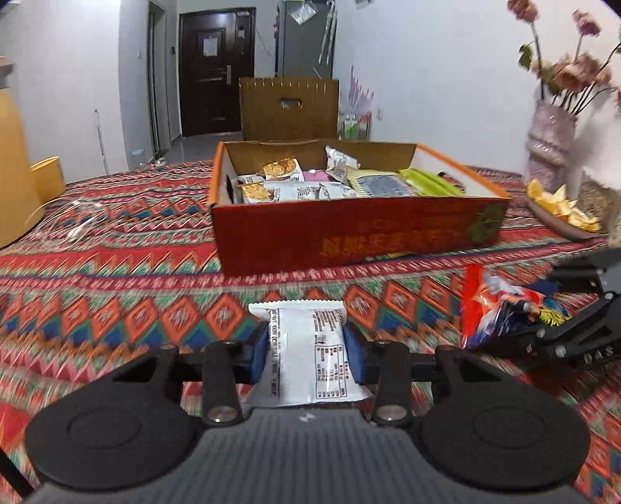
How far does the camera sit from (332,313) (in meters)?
0.15

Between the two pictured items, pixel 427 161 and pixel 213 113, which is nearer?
pixel 427 161

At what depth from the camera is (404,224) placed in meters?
0.25

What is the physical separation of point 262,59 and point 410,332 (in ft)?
15.34

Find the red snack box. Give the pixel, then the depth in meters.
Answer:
[360,236], 0.247 meters

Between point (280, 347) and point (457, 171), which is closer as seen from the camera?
point (280, 347)

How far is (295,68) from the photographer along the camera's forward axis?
238.4cm

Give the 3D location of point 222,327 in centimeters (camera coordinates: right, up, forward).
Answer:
(-6.3, -5.0, 19.9)

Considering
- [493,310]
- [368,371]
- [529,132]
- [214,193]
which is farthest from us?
[529,132]

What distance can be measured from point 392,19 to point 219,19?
3353 mm

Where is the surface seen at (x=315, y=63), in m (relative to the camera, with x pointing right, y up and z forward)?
(0.066, 1.917, 2.378)

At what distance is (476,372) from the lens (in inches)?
3.05

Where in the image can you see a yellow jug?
[12,174]

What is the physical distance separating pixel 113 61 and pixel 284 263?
265.5cm

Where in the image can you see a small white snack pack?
[308,351]

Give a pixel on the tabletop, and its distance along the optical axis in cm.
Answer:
(116,287), 22.3 cm

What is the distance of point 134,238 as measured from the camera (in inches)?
11.36

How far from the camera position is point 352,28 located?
1792 mm

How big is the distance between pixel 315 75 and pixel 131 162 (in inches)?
77.21

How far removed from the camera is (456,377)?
2.82 inches

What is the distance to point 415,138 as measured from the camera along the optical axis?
133.2 centimetres
